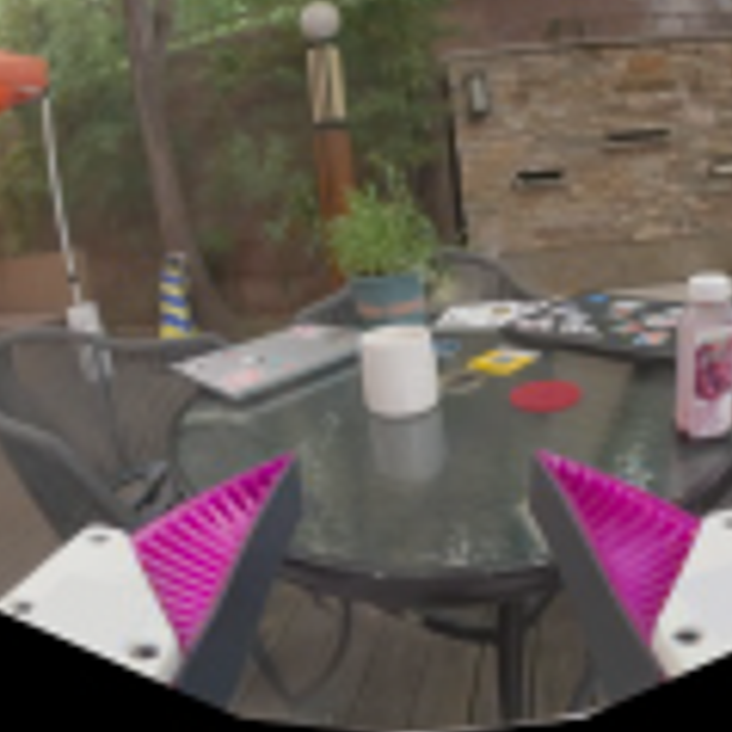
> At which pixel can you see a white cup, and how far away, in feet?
[402, 366], 2 ft
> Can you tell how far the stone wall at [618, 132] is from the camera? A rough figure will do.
Around 9 ft.
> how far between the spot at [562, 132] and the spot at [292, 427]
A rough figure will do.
10 ft
